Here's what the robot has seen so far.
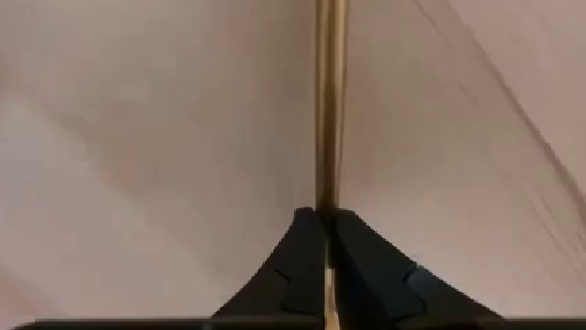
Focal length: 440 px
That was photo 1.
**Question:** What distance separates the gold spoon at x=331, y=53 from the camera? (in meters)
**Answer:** Approximately 0.10 meters.

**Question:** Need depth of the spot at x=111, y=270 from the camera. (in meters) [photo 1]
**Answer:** Approximately 0.12 meters.

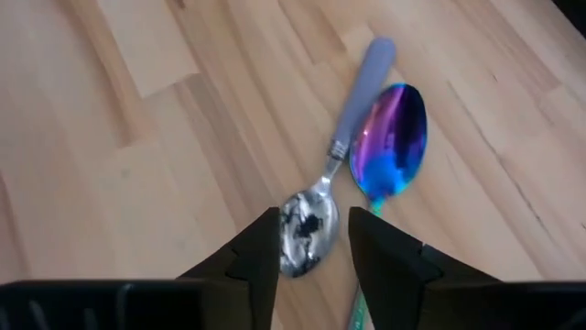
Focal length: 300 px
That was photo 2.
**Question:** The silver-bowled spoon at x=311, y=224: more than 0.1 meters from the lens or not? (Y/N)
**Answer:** Y.

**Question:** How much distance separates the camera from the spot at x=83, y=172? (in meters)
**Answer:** Approximately 0.18 meters.

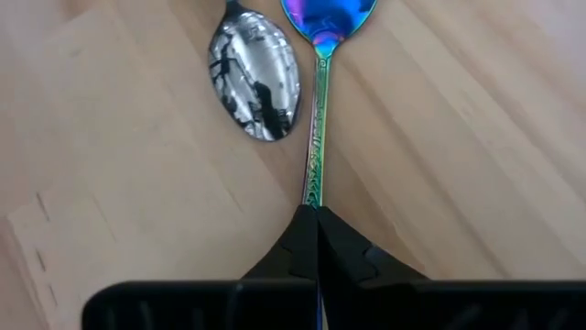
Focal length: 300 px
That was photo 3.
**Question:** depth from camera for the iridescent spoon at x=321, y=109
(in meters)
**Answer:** Approximately 0.11 meters.

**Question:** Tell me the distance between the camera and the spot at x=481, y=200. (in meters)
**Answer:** Approximately 0.10 meters.

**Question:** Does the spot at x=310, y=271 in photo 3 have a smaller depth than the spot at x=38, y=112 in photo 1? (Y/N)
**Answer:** Y.

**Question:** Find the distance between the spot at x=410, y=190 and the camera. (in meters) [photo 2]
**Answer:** Approximately 0.18 meters.

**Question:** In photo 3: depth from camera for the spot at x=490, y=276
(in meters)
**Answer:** Approximately 0.10 meters.

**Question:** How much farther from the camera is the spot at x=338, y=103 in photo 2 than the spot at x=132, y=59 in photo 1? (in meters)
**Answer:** 0.09 meters.

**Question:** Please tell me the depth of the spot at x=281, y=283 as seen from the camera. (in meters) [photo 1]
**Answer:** Approximately 0.07 meters.

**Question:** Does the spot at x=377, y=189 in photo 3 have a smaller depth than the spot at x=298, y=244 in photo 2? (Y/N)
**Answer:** Y.

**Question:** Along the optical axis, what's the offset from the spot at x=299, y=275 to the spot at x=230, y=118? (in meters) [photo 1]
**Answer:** Approximately 0.04 meters.

